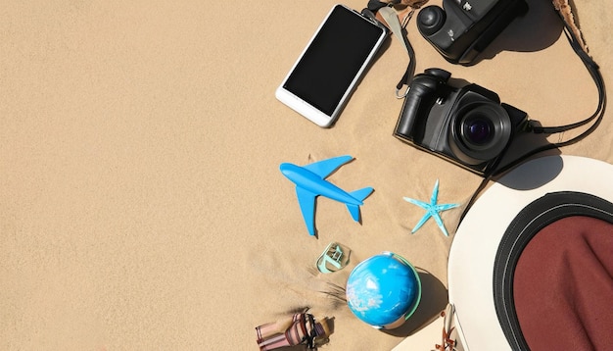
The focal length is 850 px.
<question>Does the blue toy airplane sit beyond the 500 millimetres mark from the camera?</question>
<answer>yes</answer>
<question>So how far away from us is the small globe in this picture, in millimeters? A rough figure will do. Answer in a sentence.</question>
<answer>From the viewpoint of this photo, the small globe is 898 millimetres away.</answer>
<question>how far away is point column 336, row 94 from the camera in this shot
(Unit: millimeters) A rough figure will do. Answer in a sentence.</question>
<answer>The range from the camera to point column 336, row 94 is 1003 millimetres.</answer>
<question>Point column 153, row 182 — depth, in millimeters? A rough figure will do. Answer in a sentence.</question>
<answer>From the viewpoint of this photo, point column 153, row 182 is 1025 millimetres away.</answer>
<question>What distance separates the black camera at column 457, row 122 from the camera, in millimeters? A rough figure will do. Answer in a sentence.</question>
<answer>The photo places the black camera at column 457, row 122 at a depth of 919 millimetres.</answer>
<question>I want to know how far the black camera at column 457, row 122 is from the small globe at column 384, row 290. (Unit: millimeters) A rough figure will do. Answer in a sentence.</question>
<answer>Going straight from the black camera at column 457, row 122 to the small globe at column 384, row 290 covers 197 millimetres.</answer>
<question>Estimate the real-world distance between the white smartphone at column 331, row 65 and the blue toy airplane at column 322, row 187. (Unit: millimeters) A rough figure will do. Answer in a sentence.</question>
<answer>The white smartphone at column 331, row 65 and the blue toy airplane at column 322, row 187 are 145 millimetres apart.</answer>
